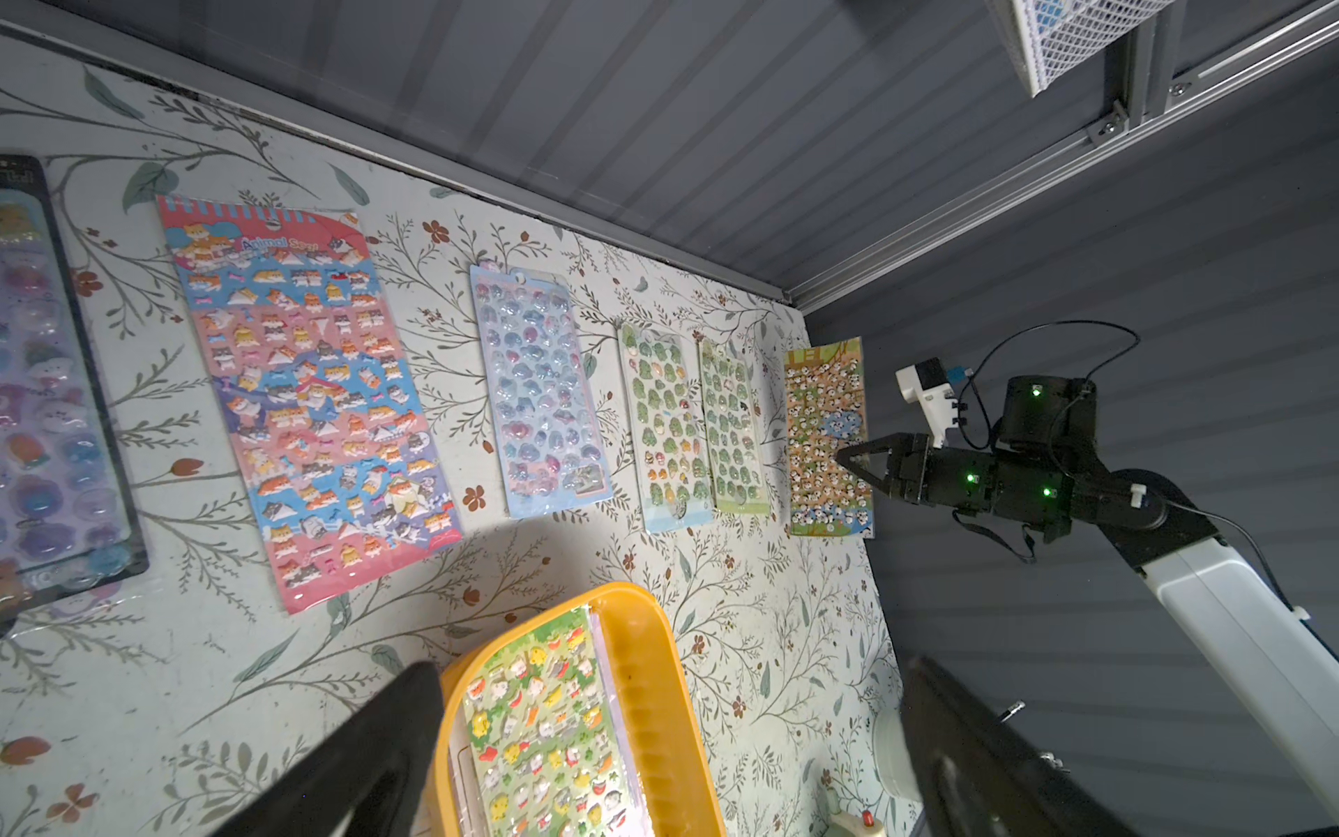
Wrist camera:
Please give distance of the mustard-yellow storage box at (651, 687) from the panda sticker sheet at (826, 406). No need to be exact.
36 centimetres
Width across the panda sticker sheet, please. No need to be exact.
9 centimetres
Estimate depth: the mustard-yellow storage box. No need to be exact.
33 centimetres
